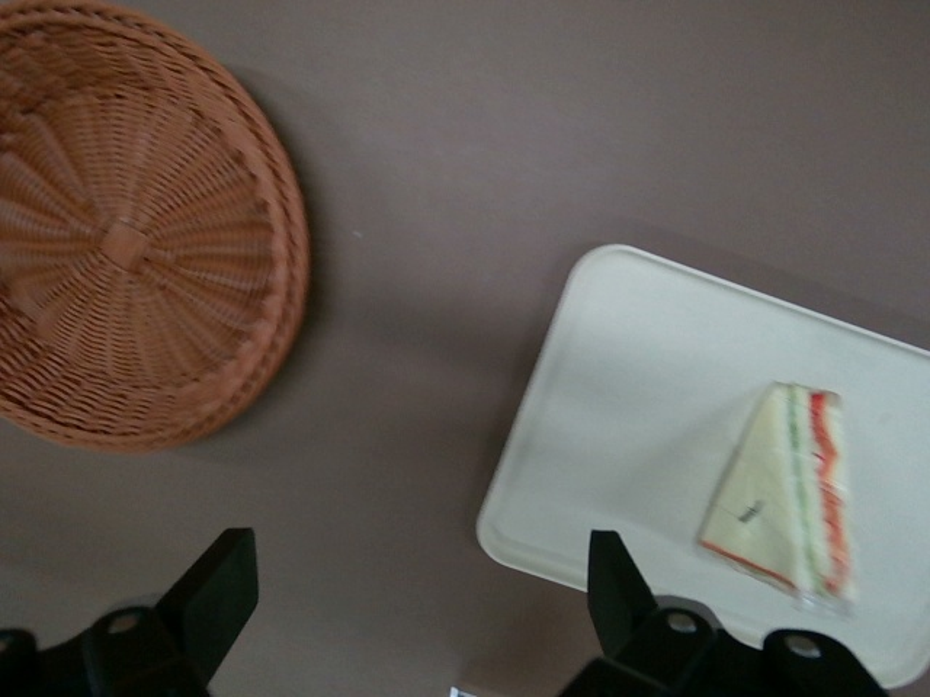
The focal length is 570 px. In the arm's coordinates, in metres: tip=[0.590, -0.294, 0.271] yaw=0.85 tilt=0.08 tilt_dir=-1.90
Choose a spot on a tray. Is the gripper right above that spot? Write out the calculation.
Tray: pixel (624, 392)
Spot straight below the gripper: (476, 356)
Gap right in the picture ≈ 0.111 m
Gap up in the picture ≈ -0.028 m
Picture right, in the arm's axes = (cos(yaw), sin(yaw)) = (cos(0.85), sin(0.85)) = (0.660, 0.751)
Picture up, in the arm's axes = (-sin(yaw), cos(yaw)) = (-0.751, 0.660)
Move = gap right × picture right + gap up × picture up = 0.111 × (0.660, 0.751) + (-0.028) × (-0.751, 0.660) = (0.094, 0.065) m
Target = tip + move = (0.590, -0.294) + (0.094, 0.065) = (0.684, -0.229) m
Distance to move = √(0.094² + 0.065²) = 0.114 m
Lined up (within 0.02 m)? 0.114 ≥ 0.02, so no
